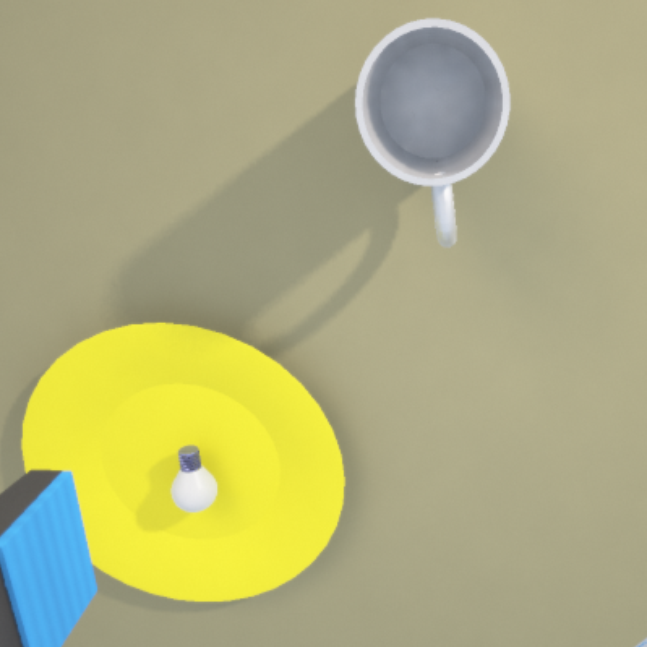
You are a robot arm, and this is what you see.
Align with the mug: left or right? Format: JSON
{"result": "right"}
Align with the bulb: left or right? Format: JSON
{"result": "left"}
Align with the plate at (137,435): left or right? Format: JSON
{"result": "left"}
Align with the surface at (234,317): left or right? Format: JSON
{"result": "left"}
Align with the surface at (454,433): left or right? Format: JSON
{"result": "right"}
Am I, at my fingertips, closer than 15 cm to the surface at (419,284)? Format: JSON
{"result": false}
